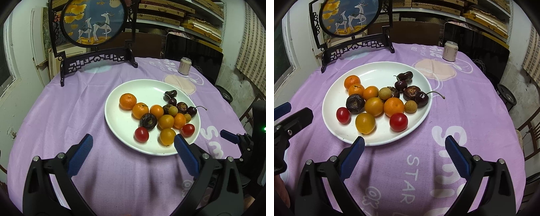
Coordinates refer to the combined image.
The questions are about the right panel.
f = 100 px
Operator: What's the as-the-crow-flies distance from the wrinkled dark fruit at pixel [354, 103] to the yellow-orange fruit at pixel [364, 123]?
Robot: 57 millimeters
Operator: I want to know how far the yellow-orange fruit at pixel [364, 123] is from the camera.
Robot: 156 millimeters
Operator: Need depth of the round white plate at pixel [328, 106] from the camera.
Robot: 187 millimeters
